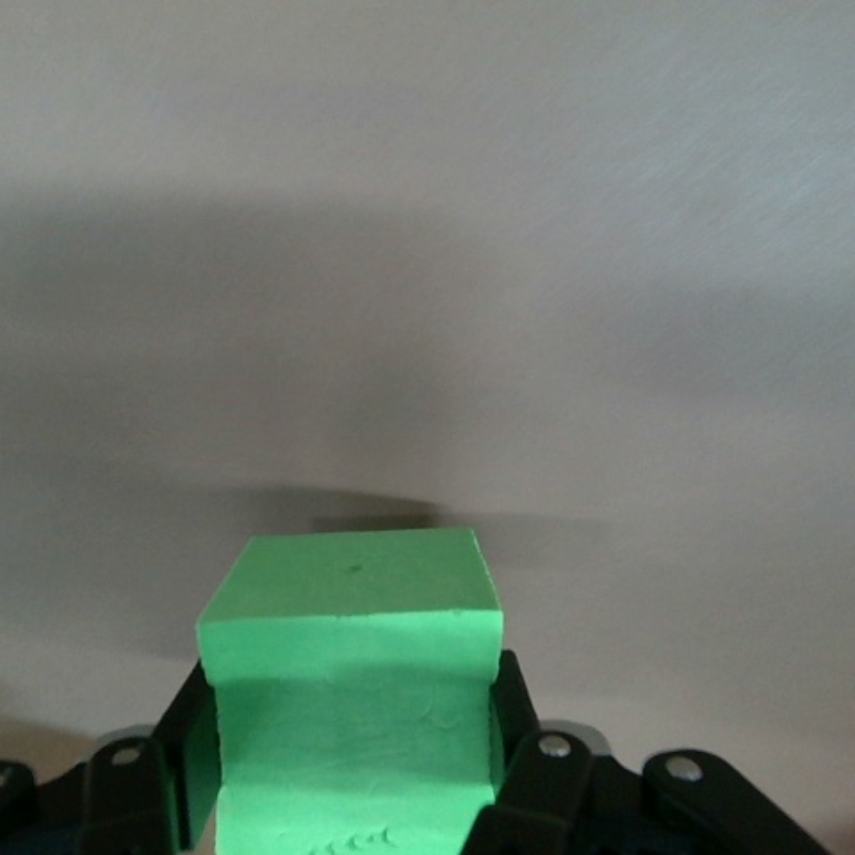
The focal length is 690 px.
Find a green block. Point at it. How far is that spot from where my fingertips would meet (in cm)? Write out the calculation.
Where the fingertips would meet: at (357, 681), depth ≈ 16.4 cm
Green block: at (350, 645), depth ≈ 13.3 cm
Forward = object depth − fingertip depth = 13.3 − 16.4 = -3.1 cm
Right of the fingertips ≈ 0.1 cm
Down from the fingertips ≈ -1.8 cm
Total distance = √(forward² + right² + down²) = √((-3.1)² + 0.1² + (-1.8)²) = 3.6 cm
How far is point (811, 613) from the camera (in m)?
0.212
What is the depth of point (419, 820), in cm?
13.7
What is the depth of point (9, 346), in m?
0.202
